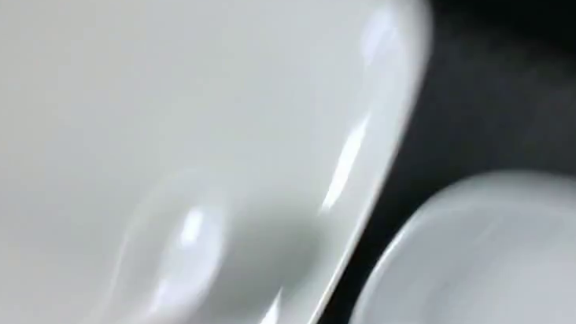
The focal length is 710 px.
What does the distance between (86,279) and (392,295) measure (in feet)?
0.37

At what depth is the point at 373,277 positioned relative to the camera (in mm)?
257

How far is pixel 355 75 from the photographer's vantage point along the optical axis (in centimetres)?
24.7

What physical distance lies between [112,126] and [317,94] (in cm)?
7.6

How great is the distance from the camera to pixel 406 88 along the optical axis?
249 millimetres

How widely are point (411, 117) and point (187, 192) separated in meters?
0.09

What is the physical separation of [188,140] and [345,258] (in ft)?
0.23

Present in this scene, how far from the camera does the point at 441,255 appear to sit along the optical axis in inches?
10.18

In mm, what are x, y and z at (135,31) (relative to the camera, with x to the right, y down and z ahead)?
(-55, -47, 259)

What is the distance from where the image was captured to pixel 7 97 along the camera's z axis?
0.870ft

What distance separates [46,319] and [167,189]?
0.225 feet

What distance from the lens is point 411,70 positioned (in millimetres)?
250

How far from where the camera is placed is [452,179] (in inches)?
10.17

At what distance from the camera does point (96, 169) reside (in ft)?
0.87

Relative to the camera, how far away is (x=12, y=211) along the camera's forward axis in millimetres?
268

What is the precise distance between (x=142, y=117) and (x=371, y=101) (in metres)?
0.08

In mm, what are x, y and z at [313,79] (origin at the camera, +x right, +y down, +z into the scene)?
(9, -29, 249)

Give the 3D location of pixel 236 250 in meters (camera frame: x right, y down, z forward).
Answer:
(-0.019, 0.033, 0.261)
